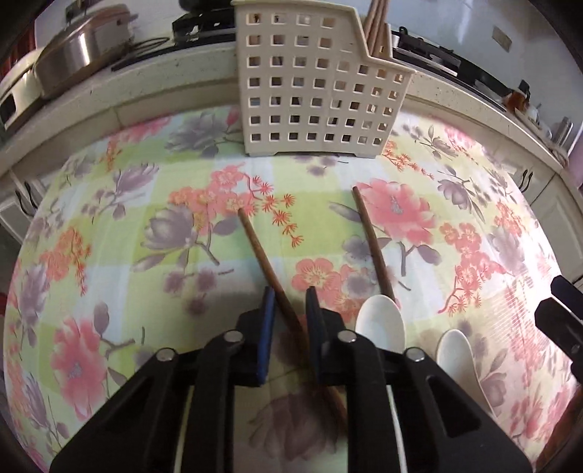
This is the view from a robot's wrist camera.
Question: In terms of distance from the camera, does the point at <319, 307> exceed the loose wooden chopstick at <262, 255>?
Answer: no

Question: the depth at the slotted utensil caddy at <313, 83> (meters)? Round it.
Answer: 0.14

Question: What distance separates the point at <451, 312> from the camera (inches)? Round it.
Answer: 5

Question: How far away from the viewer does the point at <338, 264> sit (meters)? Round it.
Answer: 0.15

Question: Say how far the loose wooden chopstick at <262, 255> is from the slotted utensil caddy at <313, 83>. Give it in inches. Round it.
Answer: 5

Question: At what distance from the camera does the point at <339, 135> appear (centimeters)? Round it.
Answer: 19

